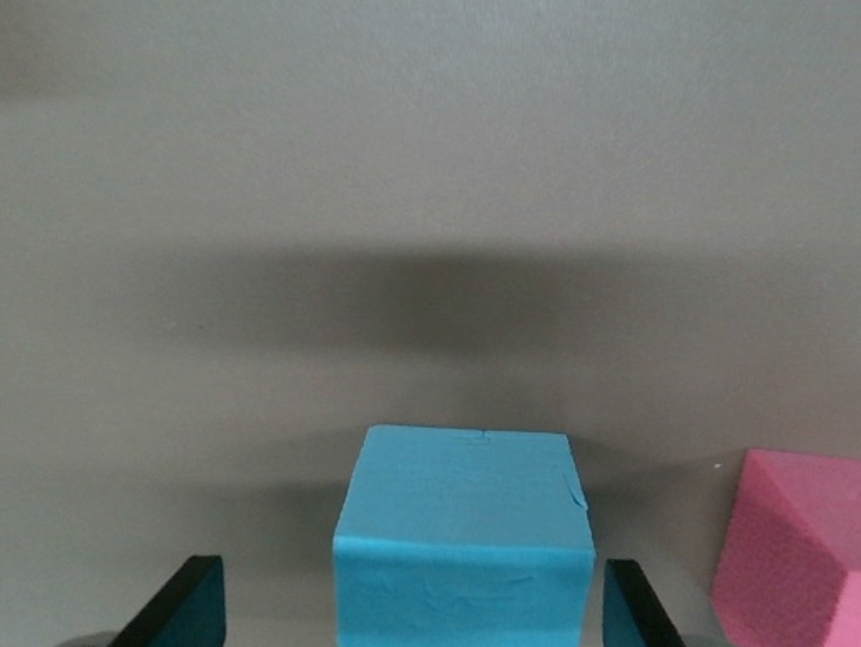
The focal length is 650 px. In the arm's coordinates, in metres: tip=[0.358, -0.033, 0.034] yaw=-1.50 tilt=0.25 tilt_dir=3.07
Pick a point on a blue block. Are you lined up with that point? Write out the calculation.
Blue block: at (466, 572)
Going straight down, the gripper lands at: (416, 573)
Offset right in the image ≈ 0.013 m
Offset up in the image ≈ 0.011 m
Image right, in the arm's axes = (cos(yaw), sin(yaw)) = (cos(-1.50), sin(-1.50)) = (0.071, -0.997)
Image up, in the arm's axes = (-sin(yaw), cos(yaw)) = (0.997, 0.071)
Move = offset right * image right + offset up * image up = 0.013 * (0.071, -0.997) + 0.011 * (0.997, 0.071) = (0.012, -0.012) m
Goal = tip + move = (0.358, -0.033) + (0.012, -0.012) = (0.370, -0.045) m
Length of the move = sqrt(0.012^2 + (-0.012)^2) = 0.017 m
Lined up (within 0.02 m)? 0.017 < 0.02, so yes
